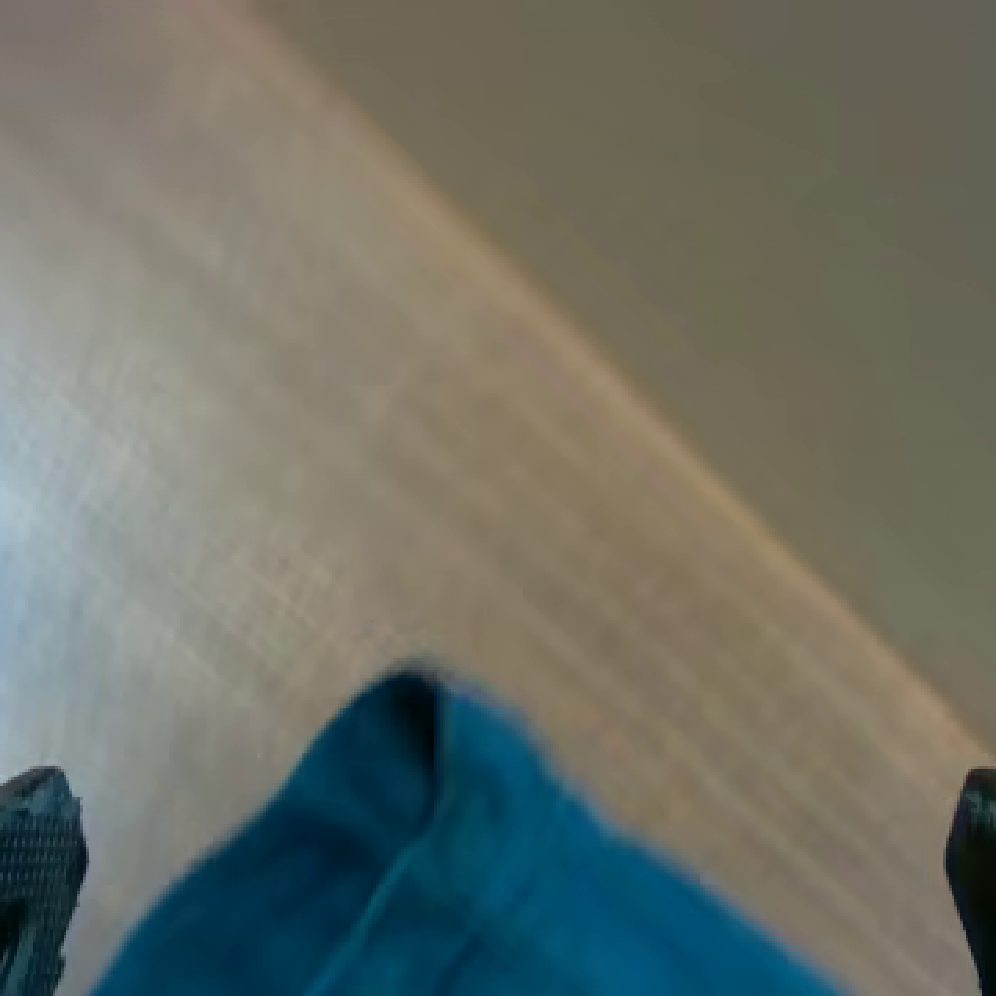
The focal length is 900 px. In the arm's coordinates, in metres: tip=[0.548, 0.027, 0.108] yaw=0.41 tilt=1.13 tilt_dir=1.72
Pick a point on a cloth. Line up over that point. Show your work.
Cloth: pixel (427, 875)
Where the gripper would land: (228, 957)
Gap right in the picture: about 0.043 m
Gap up in the picture: about 0.021 m
Picture right, in the arm's axes = (cos(yaw), sin(yaw)) = (cos(0.41), sin(0.41)) = (0.917, 0.399)
Picture up, in the arm's axes = (-sin(yaw), cos(yaw)) = (-0.399, 0.917)
Move = gap right * picture right + gap up * picture up = 0.043 * (0.917, 0.399) + 0.021 * (-0.399, 0.917) = (0.031, 0.036) m
Target = tip + move = (0.548, 0.027) + (0.031, 0.036) = (0.579, 0.063) m
Distance to move = sqrt(0.031^2 + 0.036^2) = 0.048 m
Lined up to begin with (within 0.02 m)? 0.048 >= 0.02, so no
